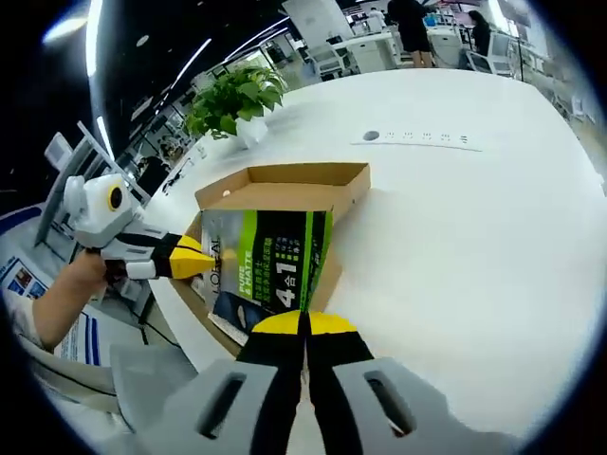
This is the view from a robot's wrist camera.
Seen from the camera, the point at (133, 256) lies at a depth of 14.3 centimetres.
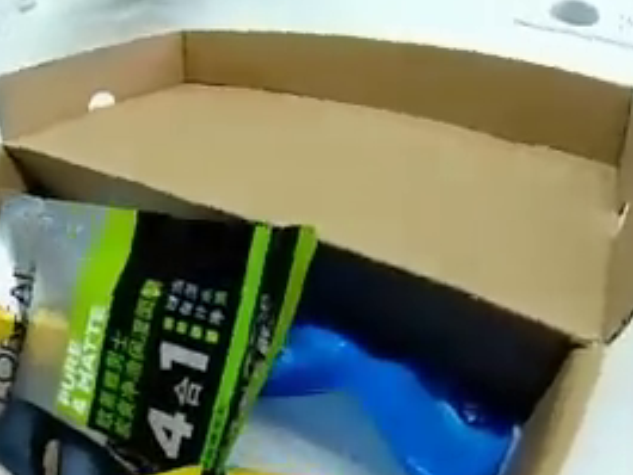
Seen from the camera, the point at (302, 146) lies at a depth of 21.4 centimetres.
